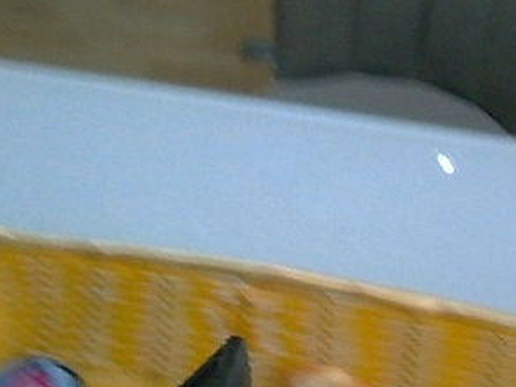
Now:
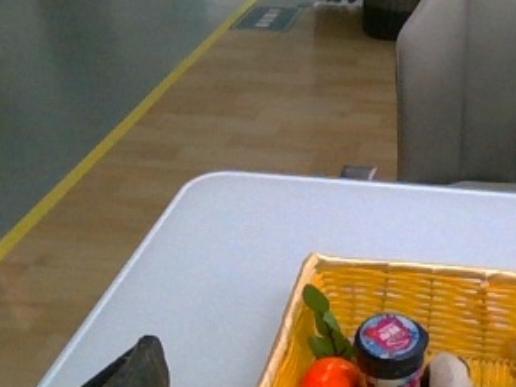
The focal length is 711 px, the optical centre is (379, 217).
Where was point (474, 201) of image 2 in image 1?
[314, 123]
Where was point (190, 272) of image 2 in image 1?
out of view
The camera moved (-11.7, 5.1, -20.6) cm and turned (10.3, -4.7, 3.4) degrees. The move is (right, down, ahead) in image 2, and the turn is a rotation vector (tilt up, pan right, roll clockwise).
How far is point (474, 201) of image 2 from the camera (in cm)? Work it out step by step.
In image 1: (314, 123)
Lens distortion: small
With the camera's turn undone = (314, 123) rotated by (-10.3, 4.7, -3.4) degrees = (371, 254)
Disparity in x = 371 − 474 = -103 px
Pixels from centre = 371 − 379 = -8 px
Depth = (focal length × move right − pixels from centre × move ahead) ÷ disparity = (711 × (-11.7) − (-8) × (-20.6)) ÷ (-103) = (-8318.7 − 164.8) ÷ (-103) = -8483.5 ÷ (-103) = 82.4 cm
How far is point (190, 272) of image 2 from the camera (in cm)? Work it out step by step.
In image 1: out of view, so can't triangulate
Depth by eye ≈ 70.3 cm
